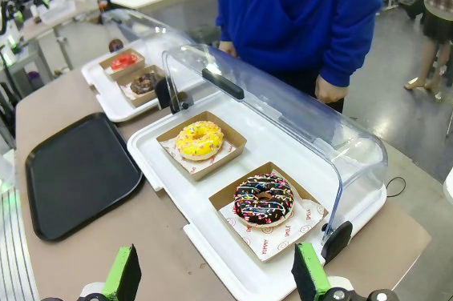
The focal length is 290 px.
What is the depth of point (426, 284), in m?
1.008
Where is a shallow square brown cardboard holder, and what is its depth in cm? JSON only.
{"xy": [232, 137], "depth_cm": 56.3}
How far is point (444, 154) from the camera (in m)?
1.519
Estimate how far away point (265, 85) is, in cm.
41.2
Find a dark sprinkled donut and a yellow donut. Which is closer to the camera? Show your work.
Dark sprinkled donut: at (263, 198), depth ≈ 44.1 cm
Yellow donut: at (200, 139), depth ≈ 55.5 cm
Depths: 44.1 < 55.5
Answer: dark sprinkled donut
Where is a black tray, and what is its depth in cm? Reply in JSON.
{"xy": [82, 171], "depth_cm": 58.2}
